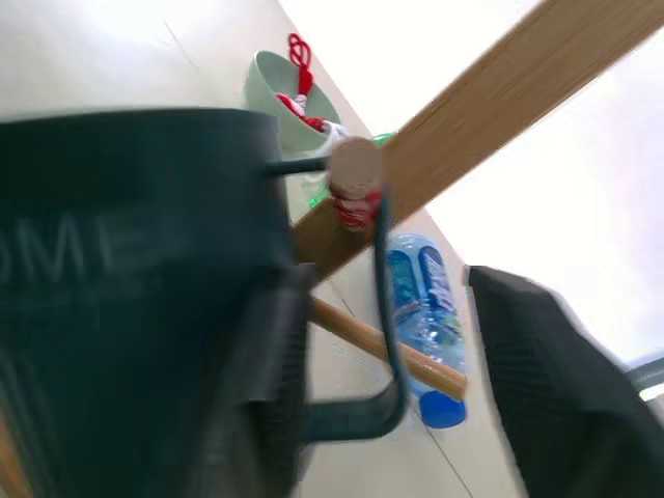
Is point column 420, row 180 further back in the scene than point column 85, row 53?
Options: No | Yes
No
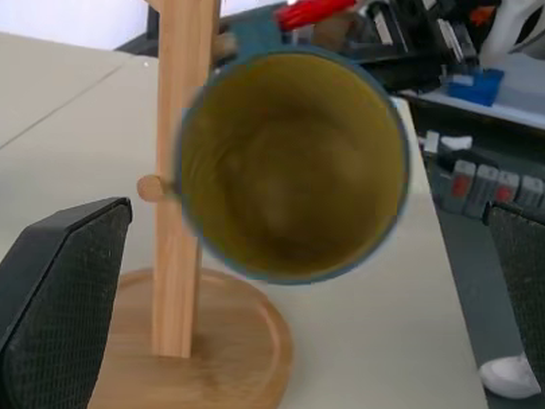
Is point column 499, row 18 further back in the scene than point column 296, row 14?
Options: No | Yes
Yes
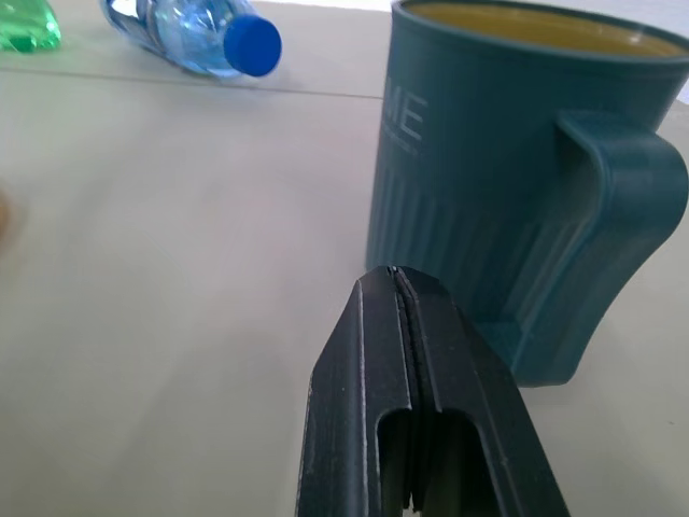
Is point column 512, row 136 further back in the scene than point column 204, row 95?
Options: Yes | No
No
